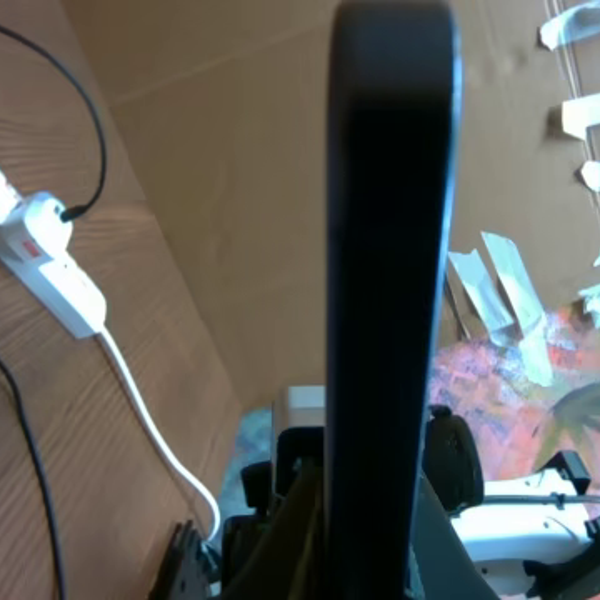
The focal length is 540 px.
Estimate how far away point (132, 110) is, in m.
0.89
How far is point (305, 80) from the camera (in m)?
0.88
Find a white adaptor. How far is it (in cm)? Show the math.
Position in the image: (17, 224)
Endpoints: (5, 262), (63, 206)
Size in pixels = √((63 - 5)² + (262 - 206)²) = 81 px
True size ≈ 7.0 cm
Depth = focal length · true size / size in pixels = 540 · 7.0 / 81 = 46.7 cm
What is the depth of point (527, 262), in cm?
98.0
